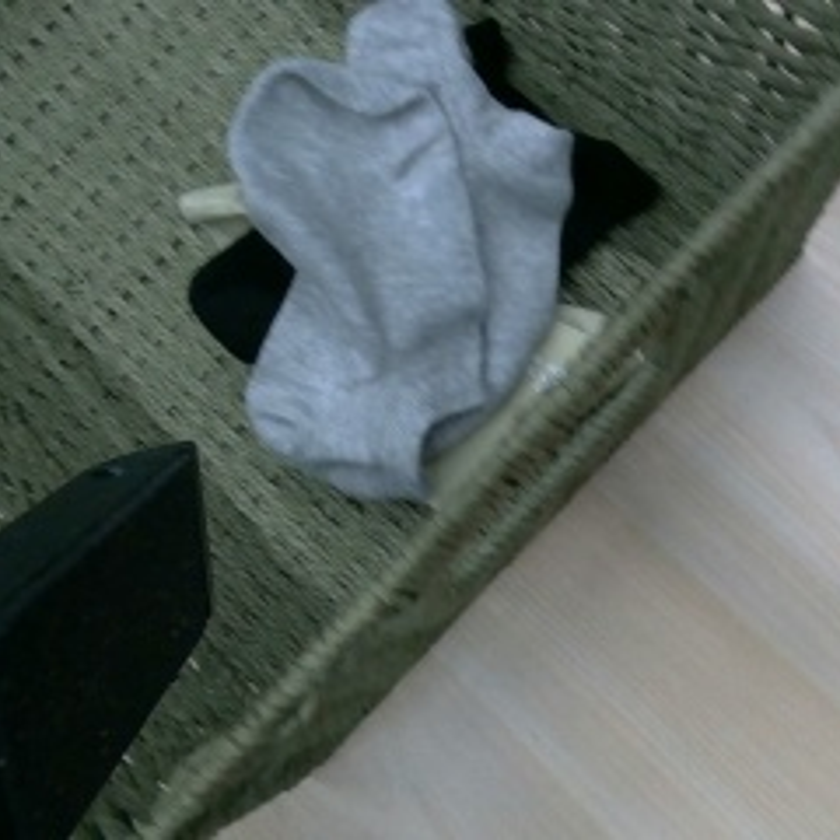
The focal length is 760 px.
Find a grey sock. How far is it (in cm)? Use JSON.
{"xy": [393, 239], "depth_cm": 24.1}
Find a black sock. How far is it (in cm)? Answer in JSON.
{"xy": [243, 292], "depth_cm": 23.9}
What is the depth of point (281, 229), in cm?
22.4
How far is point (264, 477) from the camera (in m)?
0.282
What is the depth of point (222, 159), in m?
0.313
